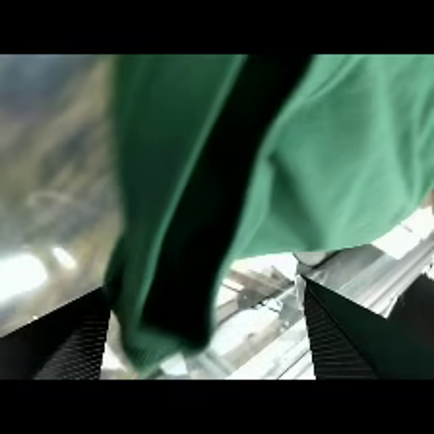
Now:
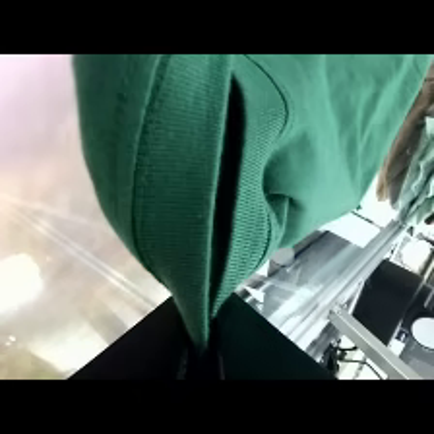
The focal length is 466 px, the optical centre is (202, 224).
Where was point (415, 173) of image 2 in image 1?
out of view
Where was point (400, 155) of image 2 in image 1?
out of view
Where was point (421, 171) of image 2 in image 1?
out of view
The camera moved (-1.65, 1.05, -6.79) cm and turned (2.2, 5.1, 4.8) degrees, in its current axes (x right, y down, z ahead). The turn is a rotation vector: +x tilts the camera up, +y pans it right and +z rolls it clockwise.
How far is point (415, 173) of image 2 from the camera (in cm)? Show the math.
Match in image 1: out of view, so can't triangulate
Depth by eye ≈ 85.6 cm
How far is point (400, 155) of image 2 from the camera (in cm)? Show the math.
Match in image 1: out of view, so can't triangulate
Depth by eye ≈ 89.3 cm
